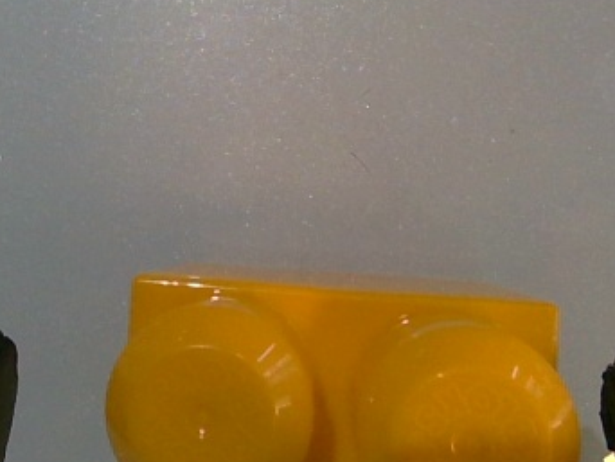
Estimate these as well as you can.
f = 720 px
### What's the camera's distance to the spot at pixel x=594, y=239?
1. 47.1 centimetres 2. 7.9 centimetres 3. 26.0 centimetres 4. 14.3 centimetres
4

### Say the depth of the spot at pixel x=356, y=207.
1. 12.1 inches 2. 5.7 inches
2

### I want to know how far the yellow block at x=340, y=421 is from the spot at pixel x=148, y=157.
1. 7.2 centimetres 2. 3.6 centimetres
1

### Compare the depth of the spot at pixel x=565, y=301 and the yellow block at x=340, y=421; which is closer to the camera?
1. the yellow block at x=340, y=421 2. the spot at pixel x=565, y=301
1

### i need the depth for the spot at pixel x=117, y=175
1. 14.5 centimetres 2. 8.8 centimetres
1

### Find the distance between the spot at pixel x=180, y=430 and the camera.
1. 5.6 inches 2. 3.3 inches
2

